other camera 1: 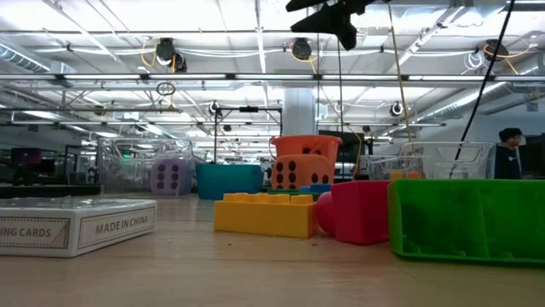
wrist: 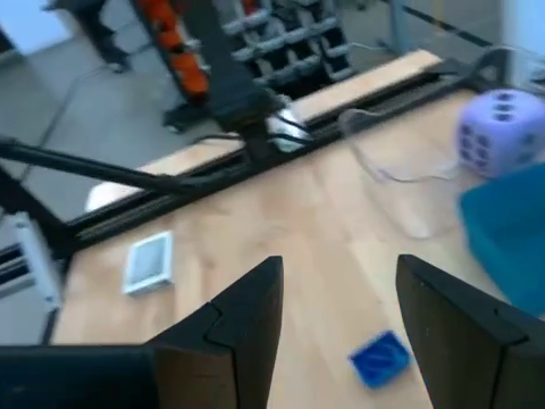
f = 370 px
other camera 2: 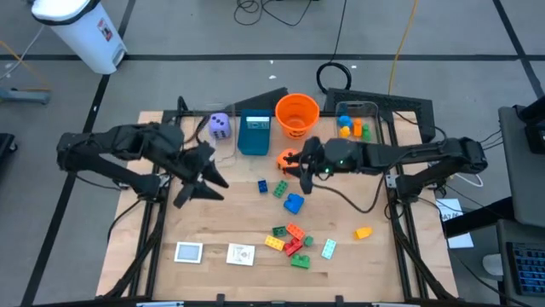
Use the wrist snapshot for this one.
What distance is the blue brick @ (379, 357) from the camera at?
33.1 centimeters
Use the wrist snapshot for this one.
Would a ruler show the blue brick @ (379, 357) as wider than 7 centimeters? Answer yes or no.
no
